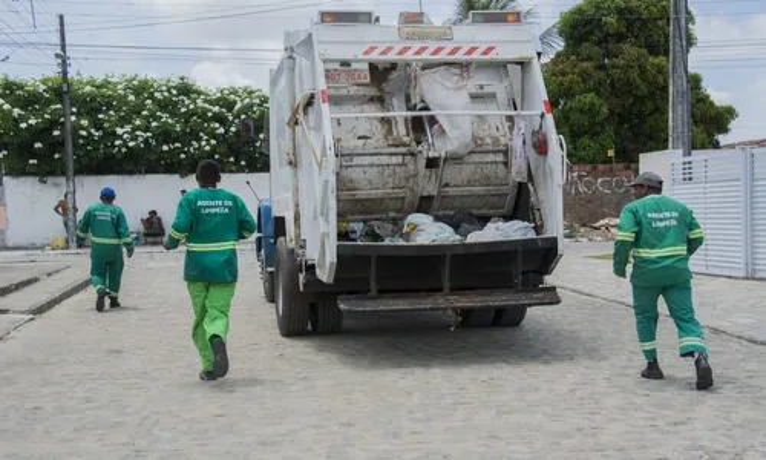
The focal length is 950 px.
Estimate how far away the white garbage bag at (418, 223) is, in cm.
887.5
